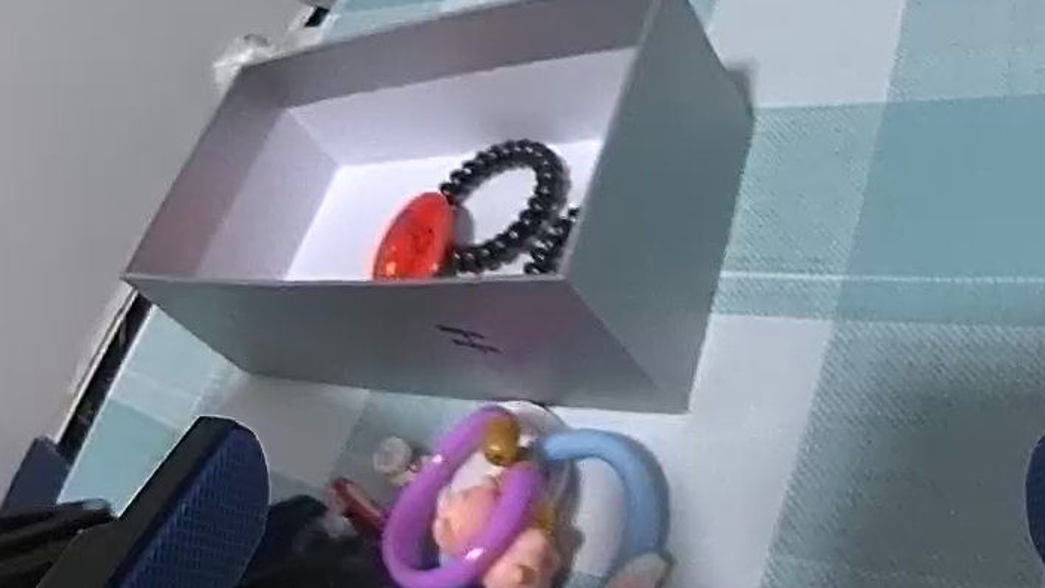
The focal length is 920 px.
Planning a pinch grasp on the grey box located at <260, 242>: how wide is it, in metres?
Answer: Roughly 0.115m.
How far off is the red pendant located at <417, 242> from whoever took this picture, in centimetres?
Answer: Roughly 29.1cm.
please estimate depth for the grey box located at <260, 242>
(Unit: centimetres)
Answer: Roughly 32.1cm.
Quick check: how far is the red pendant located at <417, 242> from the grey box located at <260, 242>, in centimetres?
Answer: Roughly 7.7cm.
